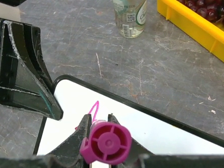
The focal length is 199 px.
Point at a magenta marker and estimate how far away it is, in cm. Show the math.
Location: (105, 143)
Edges: (105, 163), (107, 121)
Apparent size = √((107 - 105)² + (163 - 121)²) = 42 px
Physical size ≈ 1.5 cm
Depth = focal length × physical size / apparent size = 199 × 1.5 / 42 = 7.1 cm
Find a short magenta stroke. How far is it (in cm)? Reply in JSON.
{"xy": [97, 104], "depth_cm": 21.5}
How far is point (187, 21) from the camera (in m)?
0.391
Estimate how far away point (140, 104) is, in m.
0.359
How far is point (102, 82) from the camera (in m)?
0.396
